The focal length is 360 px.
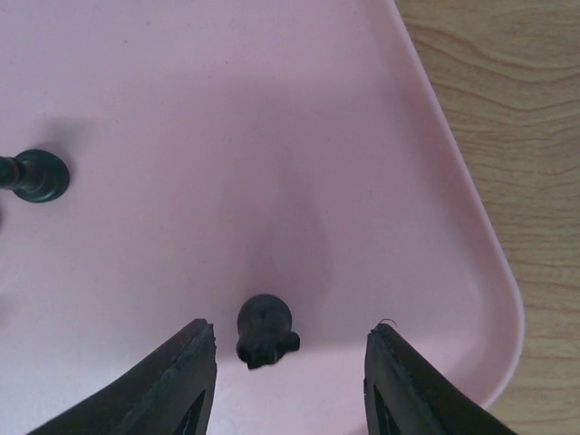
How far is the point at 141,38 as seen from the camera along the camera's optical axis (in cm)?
11.0

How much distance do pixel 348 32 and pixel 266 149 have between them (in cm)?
4.9

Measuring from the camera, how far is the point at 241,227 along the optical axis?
0.382ft

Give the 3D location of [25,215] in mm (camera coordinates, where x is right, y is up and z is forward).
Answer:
(-80, 1, 107)

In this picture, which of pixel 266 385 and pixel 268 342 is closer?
pixel 268 342

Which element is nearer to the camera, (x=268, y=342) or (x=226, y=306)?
(x=268, y=342)

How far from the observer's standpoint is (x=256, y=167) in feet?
0.382

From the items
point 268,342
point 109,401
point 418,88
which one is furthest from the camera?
point 418,88

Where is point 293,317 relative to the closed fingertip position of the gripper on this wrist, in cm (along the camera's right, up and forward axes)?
(0.0, 0.0, 2.5)

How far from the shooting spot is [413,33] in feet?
0.410

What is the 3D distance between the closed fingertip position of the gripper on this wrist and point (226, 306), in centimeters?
3.1

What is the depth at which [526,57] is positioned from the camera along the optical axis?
132 millimetres

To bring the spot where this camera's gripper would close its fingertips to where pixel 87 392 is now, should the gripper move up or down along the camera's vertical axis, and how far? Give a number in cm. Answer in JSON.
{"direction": "down", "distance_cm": 2.2}

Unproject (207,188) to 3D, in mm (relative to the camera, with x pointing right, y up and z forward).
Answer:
(-27, 9, 114)

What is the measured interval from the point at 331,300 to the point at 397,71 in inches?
3.17

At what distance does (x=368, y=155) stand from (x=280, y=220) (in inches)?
1.48

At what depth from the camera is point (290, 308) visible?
0.120 meters

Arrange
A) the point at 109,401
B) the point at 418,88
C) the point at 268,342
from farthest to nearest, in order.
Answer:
the point at 418,88 → the point at 268,342 → the point at 109,401

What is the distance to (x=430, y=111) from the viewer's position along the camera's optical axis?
0.114 m

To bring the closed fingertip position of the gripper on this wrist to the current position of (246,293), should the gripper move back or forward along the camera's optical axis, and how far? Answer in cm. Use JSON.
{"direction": "forward", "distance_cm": 2.2}

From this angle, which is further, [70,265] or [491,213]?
[491,213]

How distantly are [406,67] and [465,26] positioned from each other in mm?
37

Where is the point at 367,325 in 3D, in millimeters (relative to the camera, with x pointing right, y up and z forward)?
(27, -38, 124)

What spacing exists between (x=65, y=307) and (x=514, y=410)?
166mm

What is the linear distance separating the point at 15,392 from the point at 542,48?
0.216 metres

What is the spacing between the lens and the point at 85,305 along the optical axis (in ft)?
0.361

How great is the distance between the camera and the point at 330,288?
0.399 ft
